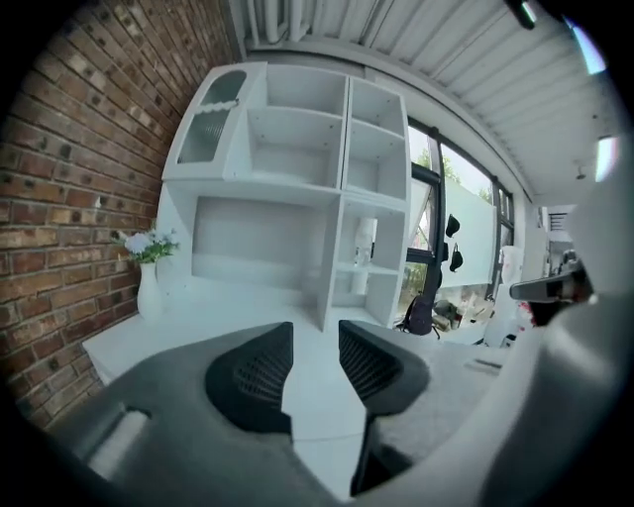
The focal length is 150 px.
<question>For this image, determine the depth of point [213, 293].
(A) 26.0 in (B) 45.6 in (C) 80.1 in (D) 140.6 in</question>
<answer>A</answer>
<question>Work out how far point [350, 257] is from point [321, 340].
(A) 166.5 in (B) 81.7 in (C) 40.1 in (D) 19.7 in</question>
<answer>D</answer>
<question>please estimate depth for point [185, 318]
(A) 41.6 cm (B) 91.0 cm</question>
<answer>A</answer>
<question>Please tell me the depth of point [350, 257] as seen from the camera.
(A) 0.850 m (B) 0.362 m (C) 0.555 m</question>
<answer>A</answer>
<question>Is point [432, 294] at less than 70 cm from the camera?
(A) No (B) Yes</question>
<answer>A</answer>
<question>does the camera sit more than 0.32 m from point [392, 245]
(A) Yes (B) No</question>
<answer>A</answer>
